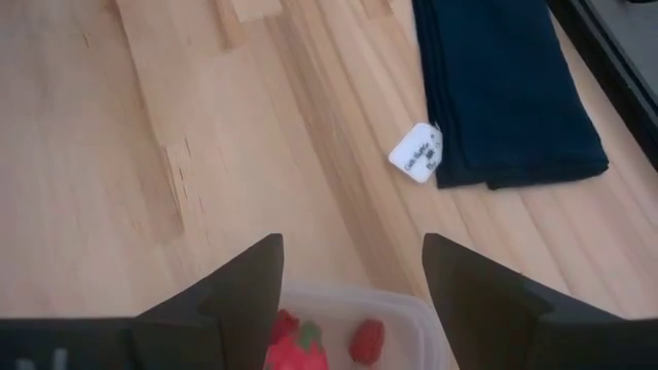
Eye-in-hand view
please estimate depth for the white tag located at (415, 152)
26.8 cm
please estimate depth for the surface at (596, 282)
25.7 cm
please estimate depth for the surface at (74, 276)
22.4 cm
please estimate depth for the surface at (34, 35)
27.0 cm
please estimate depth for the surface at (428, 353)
23.1 cm
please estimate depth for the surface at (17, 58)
26.3 cm
